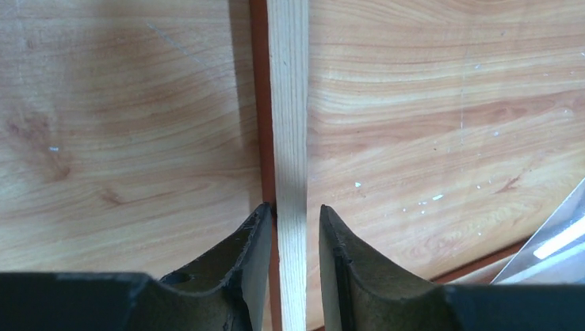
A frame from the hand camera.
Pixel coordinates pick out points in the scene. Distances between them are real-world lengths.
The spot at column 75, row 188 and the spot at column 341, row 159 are 11.4 centimeters apart.
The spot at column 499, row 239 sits 28.7 centimeters from the camera.
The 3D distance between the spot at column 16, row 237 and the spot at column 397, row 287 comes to 13.4 centimeters.
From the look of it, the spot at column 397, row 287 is 6.7 centimeters from the camera.
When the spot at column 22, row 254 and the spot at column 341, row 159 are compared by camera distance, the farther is the spot at column 341, row 159.
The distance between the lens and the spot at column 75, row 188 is 12.5 centimeters.
